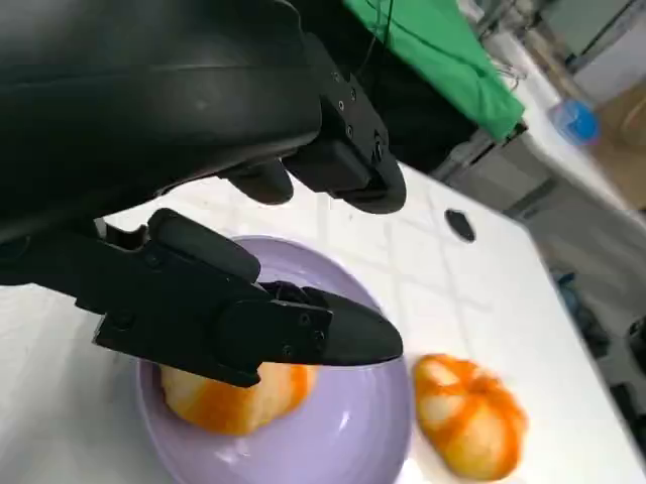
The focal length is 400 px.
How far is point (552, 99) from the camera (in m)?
1.226
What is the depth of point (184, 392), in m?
0.211
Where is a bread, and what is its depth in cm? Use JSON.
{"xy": [233, 403], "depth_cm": 21.2}
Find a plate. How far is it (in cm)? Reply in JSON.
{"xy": [344, 444], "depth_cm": 27.0}
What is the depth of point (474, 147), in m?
0.788
